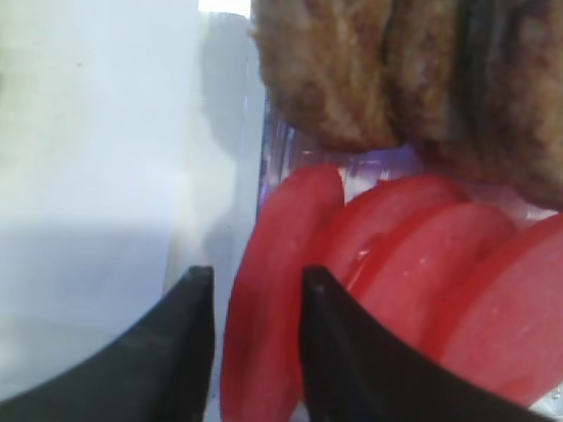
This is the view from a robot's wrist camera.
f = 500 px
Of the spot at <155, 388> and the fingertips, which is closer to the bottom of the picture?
the spot at <155, 388>

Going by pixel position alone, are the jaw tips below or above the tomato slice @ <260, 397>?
above

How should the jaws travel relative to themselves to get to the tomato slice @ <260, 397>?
right 0.001 metres / down 0.021 metres / back 0.009 metres

